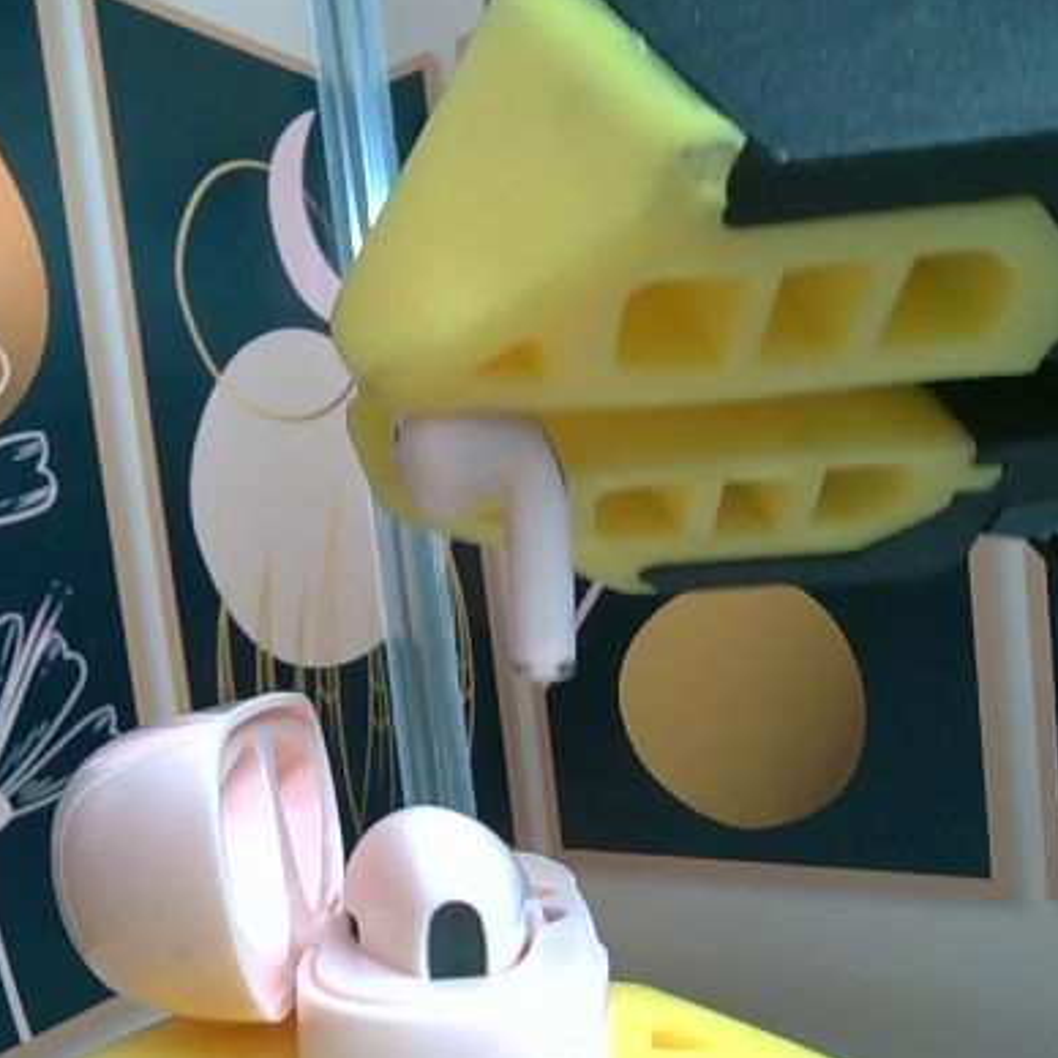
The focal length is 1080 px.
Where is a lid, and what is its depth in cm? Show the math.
Position in the image: (197, 827)
Edge pixels: (177, 721), (223, 1017)
Size in pixels = √((223 − 177)² + (1017 − 721)²) = 300 px
Physical size ≈ 2.0 cm
Depth = focal length × physical size / size in pixels = 1080 × 2.0 / 300 = 7.2 cm
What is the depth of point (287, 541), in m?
0.782
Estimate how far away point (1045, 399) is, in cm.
11.3
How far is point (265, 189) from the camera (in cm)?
77.9
